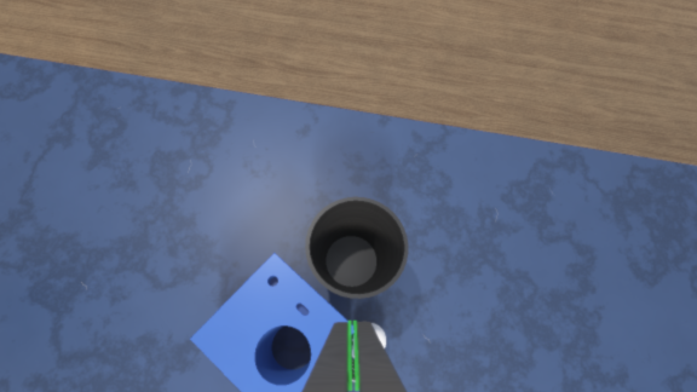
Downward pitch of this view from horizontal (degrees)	70
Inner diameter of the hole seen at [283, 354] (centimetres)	3.9
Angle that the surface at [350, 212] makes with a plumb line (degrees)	9
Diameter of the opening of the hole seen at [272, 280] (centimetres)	0.8
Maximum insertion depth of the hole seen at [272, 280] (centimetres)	1.0
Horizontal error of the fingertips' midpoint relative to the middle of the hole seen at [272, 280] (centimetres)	6.1
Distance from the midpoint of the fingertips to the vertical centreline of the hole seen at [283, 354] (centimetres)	4.7
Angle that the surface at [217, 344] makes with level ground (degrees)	0
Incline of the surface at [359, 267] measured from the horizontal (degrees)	0
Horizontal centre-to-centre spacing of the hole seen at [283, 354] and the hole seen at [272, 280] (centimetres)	5.2
